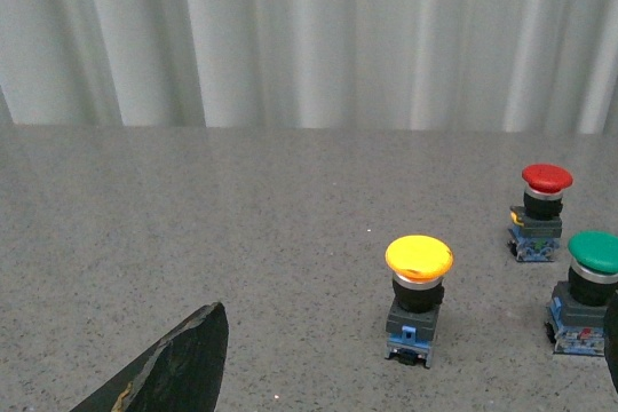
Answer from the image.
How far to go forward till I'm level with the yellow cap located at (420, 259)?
roughly 13.7 cm
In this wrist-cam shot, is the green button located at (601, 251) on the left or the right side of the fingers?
right
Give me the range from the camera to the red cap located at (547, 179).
roughly 35.4 cm
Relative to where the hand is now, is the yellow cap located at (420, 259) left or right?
right
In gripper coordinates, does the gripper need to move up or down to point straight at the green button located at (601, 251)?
down
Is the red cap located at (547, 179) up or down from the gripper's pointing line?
down
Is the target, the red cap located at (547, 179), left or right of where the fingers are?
right
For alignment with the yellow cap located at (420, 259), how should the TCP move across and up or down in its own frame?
2.3 cm right and 8.2 cm down
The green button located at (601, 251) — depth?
roughly 26.8 cm
